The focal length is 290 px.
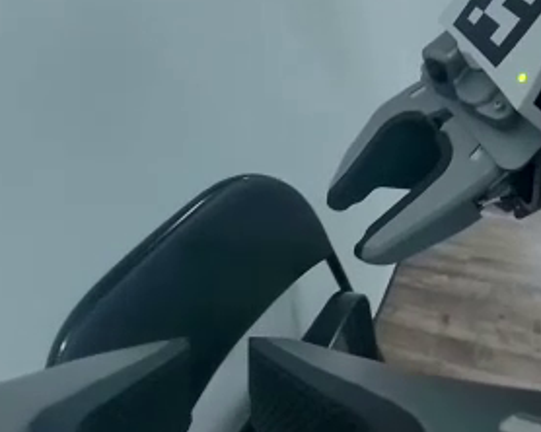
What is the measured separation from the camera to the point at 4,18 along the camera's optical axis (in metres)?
0.16

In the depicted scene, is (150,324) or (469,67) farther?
(150,324)

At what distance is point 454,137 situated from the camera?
176 millimetres

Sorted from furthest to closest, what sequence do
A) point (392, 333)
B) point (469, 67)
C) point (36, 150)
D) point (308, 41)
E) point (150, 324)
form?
point (392, 333) > point (308, 41) > point (150, 324) > point (36, 150) > point (469, 67)

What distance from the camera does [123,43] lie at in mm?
250

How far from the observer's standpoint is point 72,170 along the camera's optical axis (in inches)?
9.30

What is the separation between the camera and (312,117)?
546 millimetres

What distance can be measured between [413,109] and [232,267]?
0.847 feet

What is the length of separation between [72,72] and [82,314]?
23.4cm

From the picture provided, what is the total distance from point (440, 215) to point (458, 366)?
102.6cm

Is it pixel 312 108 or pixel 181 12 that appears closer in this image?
pixel 181 12

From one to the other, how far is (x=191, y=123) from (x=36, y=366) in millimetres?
319

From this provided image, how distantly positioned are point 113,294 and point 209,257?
0.12 metres

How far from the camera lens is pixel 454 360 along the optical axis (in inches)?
35.57

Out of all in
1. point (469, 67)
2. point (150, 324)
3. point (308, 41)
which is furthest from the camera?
point (308, 41)

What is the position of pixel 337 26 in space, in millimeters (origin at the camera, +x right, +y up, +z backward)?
(169, 435, -611)

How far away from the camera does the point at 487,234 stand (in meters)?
1.27

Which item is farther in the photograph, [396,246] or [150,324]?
[150,324]

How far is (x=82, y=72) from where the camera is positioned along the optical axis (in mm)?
225

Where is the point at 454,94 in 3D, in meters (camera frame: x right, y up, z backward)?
(0.128, 0.080, -0.181)

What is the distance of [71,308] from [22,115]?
0.19 meters

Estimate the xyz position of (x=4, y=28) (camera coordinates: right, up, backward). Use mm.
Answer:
(-221, 162, -159)

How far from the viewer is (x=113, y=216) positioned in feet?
0.90
